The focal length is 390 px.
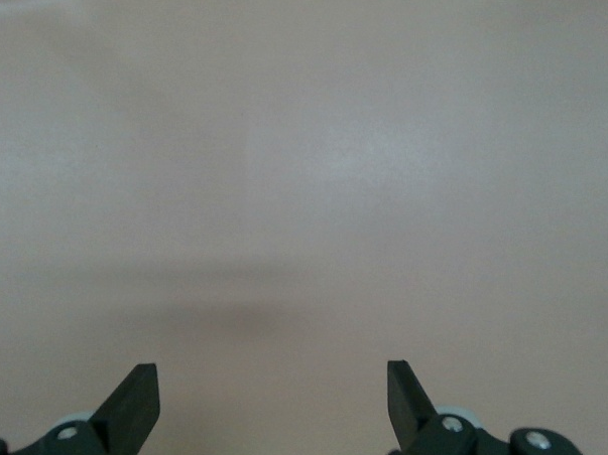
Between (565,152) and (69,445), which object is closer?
(69,445)

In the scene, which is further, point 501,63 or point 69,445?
point 501,63

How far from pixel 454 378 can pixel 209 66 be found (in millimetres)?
651

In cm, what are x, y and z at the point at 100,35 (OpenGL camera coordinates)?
(-33.2, 31.3, -62.5)

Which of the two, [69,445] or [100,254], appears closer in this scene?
[69,445]

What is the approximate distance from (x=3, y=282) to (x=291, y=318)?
494 millimetres

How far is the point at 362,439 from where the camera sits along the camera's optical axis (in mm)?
655

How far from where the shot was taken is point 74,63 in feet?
2.063

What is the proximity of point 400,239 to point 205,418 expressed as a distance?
0.448m

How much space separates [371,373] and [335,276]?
6.88 inches

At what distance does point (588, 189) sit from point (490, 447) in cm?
66.9

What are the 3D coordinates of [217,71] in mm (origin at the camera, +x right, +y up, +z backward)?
(-140, 251, -624)

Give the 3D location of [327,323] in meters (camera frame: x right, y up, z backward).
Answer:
(0.038, -0.159, -0.645)

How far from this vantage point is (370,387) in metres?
0.649

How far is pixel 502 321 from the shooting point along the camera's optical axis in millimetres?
639

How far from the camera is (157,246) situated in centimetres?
64.2

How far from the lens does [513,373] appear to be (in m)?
0.644

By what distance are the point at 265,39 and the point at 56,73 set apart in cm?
34.8

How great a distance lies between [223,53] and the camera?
622 mm

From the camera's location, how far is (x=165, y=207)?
0.638 metres

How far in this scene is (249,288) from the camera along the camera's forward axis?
0.644 meters
